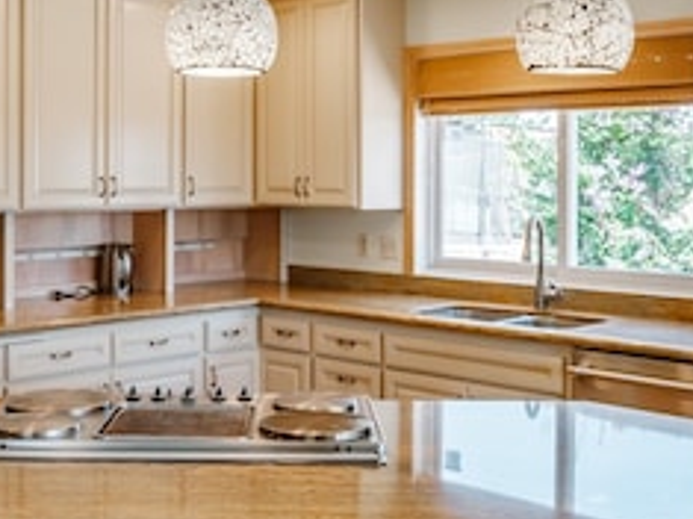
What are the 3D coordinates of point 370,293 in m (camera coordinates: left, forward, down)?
(-0.10, 5.11, 0.15)

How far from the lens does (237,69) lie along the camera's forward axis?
1820 millimetres

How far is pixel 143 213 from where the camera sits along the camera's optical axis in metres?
5.03

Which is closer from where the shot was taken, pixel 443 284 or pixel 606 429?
pixel 606 429

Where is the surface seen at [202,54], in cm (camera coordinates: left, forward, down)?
(24, 178, -34)

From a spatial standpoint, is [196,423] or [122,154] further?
[122,154]

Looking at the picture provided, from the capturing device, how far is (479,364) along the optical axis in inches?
159

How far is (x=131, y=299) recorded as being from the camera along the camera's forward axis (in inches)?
189

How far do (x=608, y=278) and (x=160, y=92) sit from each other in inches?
80.9

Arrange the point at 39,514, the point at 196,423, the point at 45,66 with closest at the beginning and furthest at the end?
the point at 39,514 < the point at 196,423 < the point at 45,66

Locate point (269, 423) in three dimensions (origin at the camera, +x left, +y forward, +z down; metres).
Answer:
(0.16, 2.26, 0.33)

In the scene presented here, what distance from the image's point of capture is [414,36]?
489 centimetres

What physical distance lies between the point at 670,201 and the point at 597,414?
76.6 inches

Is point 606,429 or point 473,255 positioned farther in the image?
point 473,255

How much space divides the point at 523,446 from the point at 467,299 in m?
2.54

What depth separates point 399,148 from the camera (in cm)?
491

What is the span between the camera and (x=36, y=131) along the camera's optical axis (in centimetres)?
427

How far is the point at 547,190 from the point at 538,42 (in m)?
2.85

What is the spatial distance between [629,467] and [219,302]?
2.82m

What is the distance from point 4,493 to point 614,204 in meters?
3.12

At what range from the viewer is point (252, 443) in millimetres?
2126

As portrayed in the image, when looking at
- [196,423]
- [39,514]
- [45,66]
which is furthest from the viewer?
[45,66]

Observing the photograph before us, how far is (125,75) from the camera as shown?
15.0 ft
